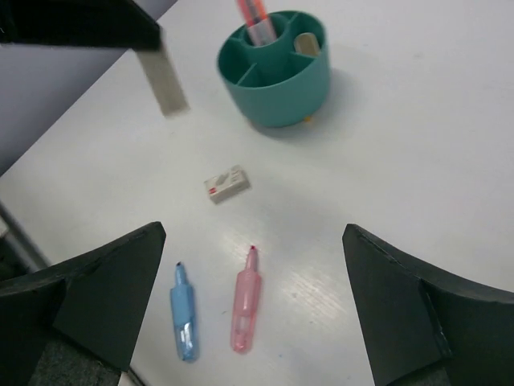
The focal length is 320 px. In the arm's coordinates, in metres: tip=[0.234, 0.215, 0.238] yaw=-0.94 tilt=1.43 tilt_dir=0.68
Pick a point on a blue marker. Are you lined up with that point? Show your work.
Blue marker: pixel (183, 316)
Spot straight below the gripper: (324, 314)
Offset right in the picture ≈ -0.157 m
Offset up in the picture ≈ 0.002 m
Picture right, in the arm's axes = (cos(yaw), sin(yaw)) = (cos(-0.94), sin(-0.94)) = (0.590, -0.808)
Picture up, in the arm's axes = (-sin(yaw), cos(yaw)) = (0.808, 0.590)
Move = offset right * picture right + offset up * picture up = -0.157 * (0.590, -0.808) + 0.002 * (0.808, 0.590) = (-0.091, 0.128) m
New position = tip + move = (0.234, 0.215) + (-0.091, 0.128) = (0.143, 0.343) m
Distance to move = sqrt((-0.091)^2 + 0.128^2) = 0.157 m
Lined up (within 0.02 m)? 0.157 >= 0.02, so no
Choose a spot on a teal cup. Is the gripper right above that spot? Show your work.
Teal cup: pixel (278, 88)
Spot straight below the gripper: (324, 314)
Offset right in the picture ≈ -0.018 m
Offset up in the picture ≈ 0.241 m
Picture right, in the arm's axes = (cos(yaw), sin(yaw)) = (cos(-0.94), sin(-0.94)) = (0.590, -0.808)
Picture up, in the arm's axes = (-sin(yaw), cos(yaw)) = (0.808, 0.590)
Move = offset right * picture right + offset up * picture up = -0.018 * (0.590, -0.808) + 0.241 * (0.808, 0.590) = (0.184, 0.157) m
New position = tip + move = (0.234, 0.215) + (0.184, 0.157) = (0.418, 0.372) m
Distance to move = sqrt(0.184^2 + 0.157^2) = 0.242 m
Lined up (within 0.02 m)? 0.242 >= 0.02, so no
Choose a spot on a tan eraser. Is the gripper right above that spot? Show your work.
Tan eraser: pixel (165, 80)
Spot straight below the gripper: (324, 314)
Offset right in the picture ≈ -0.065 m
Offset up in the picture ≈ 0.121 m
Picture right, in the arm's axes = (cos(yaw), sin(yaw)) = (cos(-0.94), sin(-0.94)) = (0.590, -0.808)
Picture up, in the arm's axes = (-sin(yaw), cos(yaw)) = (0.808, 0.590)
Move = offset right * picture right + offset up * picture up = -0.065 * (0.590, -0.808) + 0.121 * (0.808, 0.590) = (0.059, 0.124) m
New position = tip + move = (0.234, 0.215) + (0.059, 0.124) = (0.293, 0.339) m
Distance to move = sqrt(0.059^2 + 0.124^2) = 0.137 m
Lined up (within 0.02 m)? 0.137 >= 0.02, so no
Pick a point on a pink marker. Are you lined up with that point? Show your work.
Pink marker: pixel (245, 310)
Spot straight below the gripper: (324, 314)
Offset right in the picture ≈ -0.083 m
Offset up in the picture ≈ 0.006 m
Picture right, in the arm's axes = (cos(yaw), sin(yaw)) = (cos(-0.94), sin(-0.94)) = (0.590, -0.808)
Picture up, in the arm's axes = (-sin(yaw), cos(yaw)) = (0.808, 0.590)
Move = offset right * picture right + offset up * picture up = -0.083 * (0.590, -0.808) + 0.006 * (0.808, 0.590) = (-0.044, 0.071) m
New position = tip + move = (0.234, 0.215) + (-0.044, 0.071) = (0.190, 0.286) m
Distance to move = sqrt((-0.044)^2 + 0.071^2) = 0.084 m
Lined up (within 0.02 m)? 0.084 >= 0.02, so no
